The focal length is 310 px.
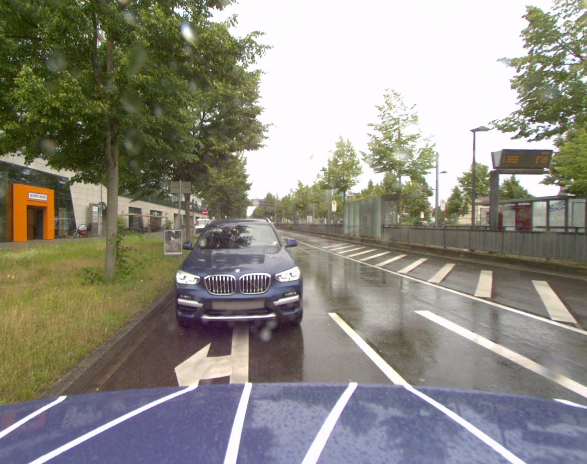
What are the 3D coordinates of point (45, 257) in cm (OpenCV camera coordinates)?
(-910, 93, 1008)

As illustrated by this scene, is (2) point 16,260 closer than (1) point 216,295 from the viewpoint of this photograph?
No

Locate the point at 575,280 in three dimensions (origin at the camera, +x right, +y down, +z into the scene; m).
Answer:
(6.67, 1.17, 8.65)

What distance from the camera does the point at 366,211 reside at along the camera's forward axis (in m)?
21.9

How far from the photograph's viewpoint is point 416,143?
17.1 meters

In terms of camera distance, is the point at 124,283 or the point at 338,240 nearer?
the point at 124,283

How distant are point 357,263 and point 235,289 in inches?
375

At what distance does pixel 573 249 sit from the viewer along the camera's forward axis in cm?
885

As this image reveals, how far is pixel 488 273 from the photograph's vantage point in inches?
411

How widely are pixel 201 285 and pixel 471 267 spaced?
10.1 meters

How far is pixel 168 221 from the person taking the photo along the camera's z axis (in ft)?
189

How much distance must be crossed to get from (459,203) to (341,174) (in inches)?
1233

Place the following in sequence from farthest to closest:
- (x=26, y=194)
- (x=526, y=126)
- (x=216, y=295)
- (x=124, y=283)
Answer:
(x=26, y=194) → (x=526, y=126) → (x=124, y=283) → (x=216, y=295)

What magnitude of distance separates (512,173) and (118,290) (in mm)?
12420

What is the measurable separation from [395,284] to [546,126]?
6.60 metres

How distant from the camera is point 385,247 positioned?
1866cm

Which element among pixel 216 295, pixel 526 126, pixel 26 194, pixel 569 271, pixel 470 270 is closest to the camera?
pixel 216 295

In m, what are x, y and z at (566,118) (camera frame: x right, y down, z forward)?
(6.91, -2.95, 9.19)

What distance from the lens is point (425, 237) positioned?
15107mm

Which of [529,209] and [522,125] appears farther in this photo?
[529,209]

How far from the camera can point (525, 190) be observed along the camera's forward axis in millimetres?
40130

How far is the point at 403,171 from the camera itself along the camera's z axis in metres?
17.3

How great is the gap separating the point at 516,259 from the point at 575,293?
2.84m
